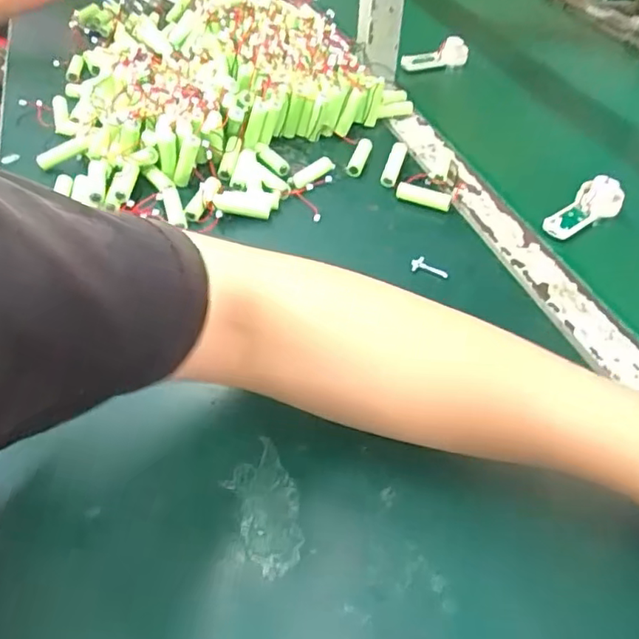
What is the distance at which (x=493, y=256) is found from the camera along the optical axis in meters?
0.49

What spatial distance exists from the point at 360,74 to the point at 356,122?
48mm

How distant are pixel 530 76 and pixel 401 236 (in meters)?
0.39

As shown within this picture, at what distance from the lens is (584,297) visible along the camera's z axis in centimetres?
46.1

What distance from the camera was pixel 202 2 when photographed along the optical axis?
73.9 centimetres

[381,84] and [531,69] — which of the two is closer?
[381,84]

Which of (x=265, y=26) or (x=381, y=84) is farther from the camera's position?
(x=265, y=26)

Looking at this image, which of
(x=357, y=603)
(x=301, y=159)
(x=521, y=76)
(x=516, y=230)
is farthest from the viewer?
(x=521, y=76)

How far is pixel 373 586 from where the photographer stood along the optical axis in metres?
0.30

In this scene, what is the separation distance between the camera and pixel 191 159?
52.4 cm

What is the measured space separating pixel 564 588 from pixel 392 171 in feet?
1.26

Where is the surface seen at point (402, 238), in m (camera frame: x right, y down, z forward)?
(0.076, -0.074, 0.535)

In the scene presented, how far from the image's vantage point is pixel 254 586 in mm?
301

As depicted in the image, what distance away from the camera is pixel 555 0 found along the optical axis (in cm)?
102.6

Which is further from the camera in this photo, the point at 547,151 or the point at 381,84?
the point at 547,151

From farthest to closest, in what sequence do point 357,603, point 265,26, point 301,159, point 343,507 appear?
point 265,26
point 301,159
point 343,507
point 357,603

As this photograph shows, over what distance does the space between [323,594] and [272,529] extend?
0.04 m

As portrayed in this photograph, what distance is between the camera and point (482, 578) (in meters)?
0.30

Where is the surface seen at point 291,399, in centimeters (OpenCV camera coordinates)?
(-1.6, 4.5, 32.9)

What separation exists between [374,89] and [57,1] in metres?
0.46

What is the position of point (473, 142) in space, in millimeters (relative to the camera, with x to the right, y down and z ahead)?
(209, -241, 797)

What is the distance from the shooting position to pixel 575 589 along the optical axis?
11.66 inches

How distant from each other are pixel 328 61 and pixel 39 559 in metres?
0.54
